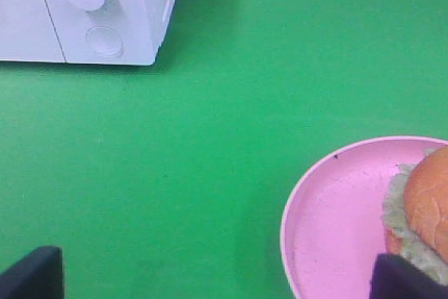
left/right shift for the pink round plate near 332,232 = right 0.090 metres
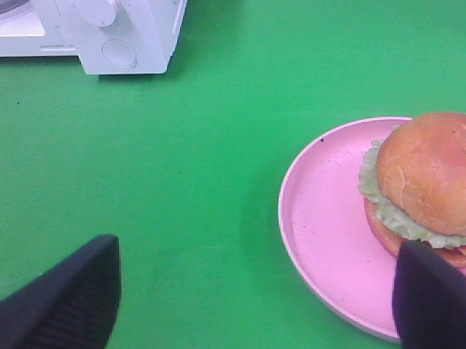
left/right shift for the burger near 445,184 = right 0.120 metres
